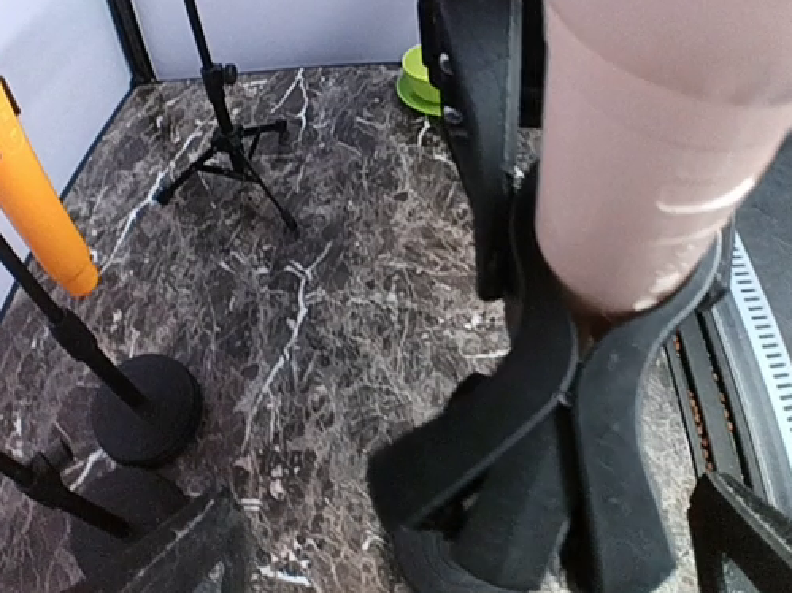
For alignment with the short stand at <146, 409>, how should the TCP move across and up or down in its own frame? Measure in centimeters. 26.9 centimeters left, then 21.2 centimeters down.
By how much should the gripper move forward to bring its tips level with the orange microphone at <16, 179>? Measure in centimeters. ~13.9 centimeters.
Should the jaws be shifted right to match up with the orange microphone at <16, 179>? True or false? False.
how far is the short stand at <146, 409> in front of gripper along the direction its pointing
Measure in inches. ~9.2 inches.
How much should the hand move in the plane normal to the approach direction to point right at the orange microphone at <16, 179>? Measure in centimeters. 22.7 centimeters left, then 2.4 centimeters up.
